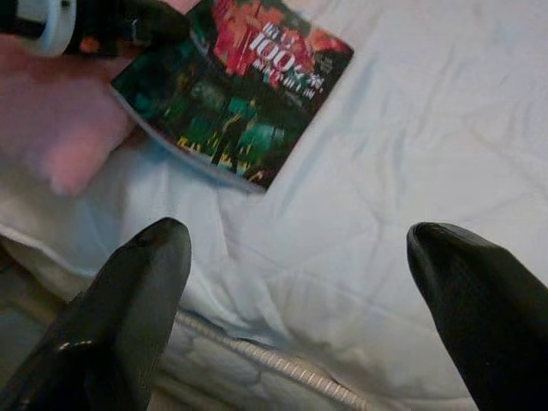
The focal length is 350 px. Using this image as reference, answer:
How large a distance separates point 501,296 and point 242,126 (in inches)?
9.73

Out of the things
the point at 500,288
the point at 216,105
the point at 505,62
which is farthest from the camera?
the point at 505,62

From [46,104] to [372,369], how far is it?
289mm

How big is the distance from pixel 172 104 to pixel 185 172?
55 mm

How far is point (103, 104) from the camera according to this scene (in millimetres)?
258

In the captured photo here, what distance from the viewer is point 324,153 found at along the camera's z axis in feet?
0.940

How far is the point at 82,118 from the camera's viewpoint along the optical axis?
0.249 metres

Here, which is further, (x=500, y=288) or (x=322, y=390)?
(x=322, y=390)

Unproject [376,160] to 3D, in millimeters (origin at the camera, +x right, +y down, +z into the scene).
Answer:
(82, -34, 276)

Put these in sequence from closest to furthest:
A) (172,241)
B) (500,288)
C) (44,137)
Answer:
(500,288) < (172,241) < (44,137)

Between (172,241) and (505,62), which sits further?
(505,62)

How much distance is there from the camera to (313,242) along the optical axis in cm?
24.6

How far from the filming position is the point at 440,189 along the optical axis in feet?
0.824

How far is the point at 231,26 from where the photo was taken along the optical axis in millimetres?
319

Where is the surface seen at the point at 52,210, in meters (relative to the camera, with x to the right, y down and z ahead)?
(-0.197, 0.006, 0.313)

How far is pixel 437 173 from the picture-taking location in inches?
10.26

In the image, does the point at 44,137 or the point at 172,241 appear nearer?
the point at 172,241

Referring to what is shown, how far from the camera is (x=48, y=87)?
0.823 feet

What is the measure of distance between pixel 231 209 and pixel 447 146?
17.8 centimetres

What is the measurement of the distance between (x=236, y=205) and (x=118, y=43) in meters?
0.142

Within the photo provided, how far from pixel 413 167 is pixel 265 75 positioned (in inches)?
5.99

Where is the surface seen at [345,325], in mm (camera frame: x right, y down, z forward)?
(48, 81, 230)

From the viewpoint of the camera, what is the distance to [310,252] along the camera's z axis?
0.244 metres
